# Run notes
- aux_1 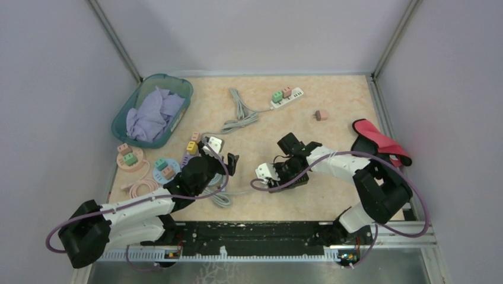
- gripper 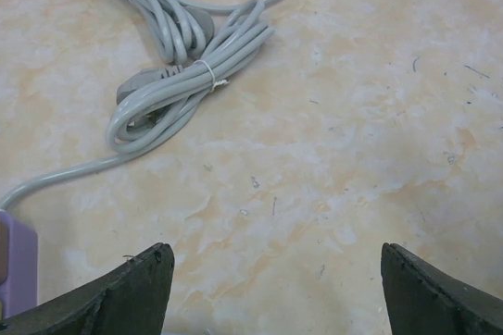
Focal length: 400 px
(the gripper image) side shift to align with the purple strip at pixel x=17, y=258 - 0.160 m to the left
